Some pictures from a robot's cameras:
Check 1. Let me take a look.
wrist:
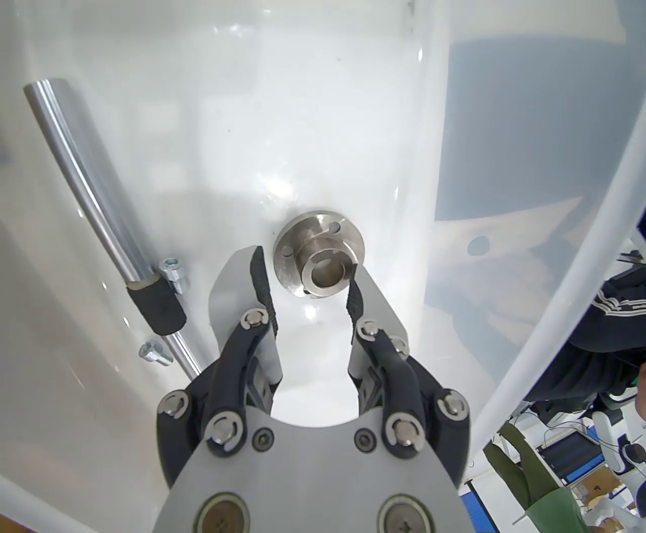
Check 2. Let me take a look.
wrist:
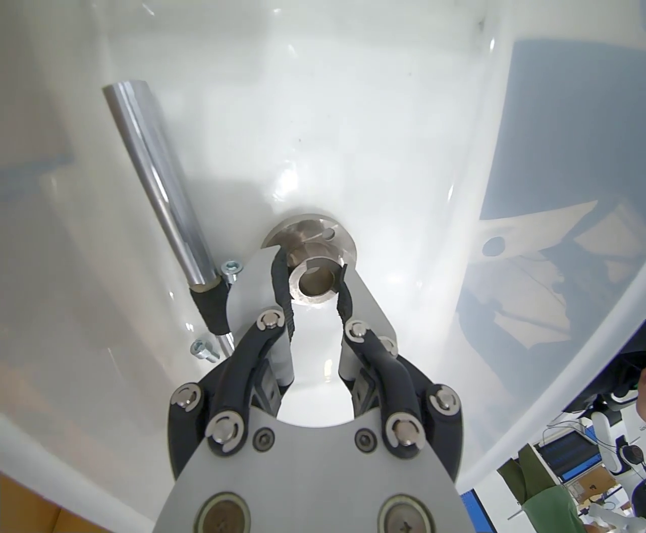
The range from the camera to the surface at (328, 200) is 13 centimeters.
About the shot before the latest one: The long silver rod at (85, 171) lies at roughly 10 centimeters from the camera.
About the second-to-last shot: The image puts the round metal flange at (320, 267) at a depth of 14 centimeters.
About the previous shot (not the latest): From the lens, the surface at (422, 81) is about 12 centimeters away.
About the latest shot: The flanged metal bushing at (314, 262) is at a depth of 13 centimeters.
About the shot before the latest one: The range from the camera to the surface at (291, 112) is 11 centimeters.
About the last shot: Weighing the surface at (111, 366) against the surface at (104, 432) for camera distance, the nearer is the surface at (111, 366).
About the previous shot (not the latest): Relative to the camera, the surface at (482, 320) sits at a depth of 22 centimeters.
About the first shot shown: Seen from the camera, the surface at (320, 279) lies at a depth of 14 centimeters.
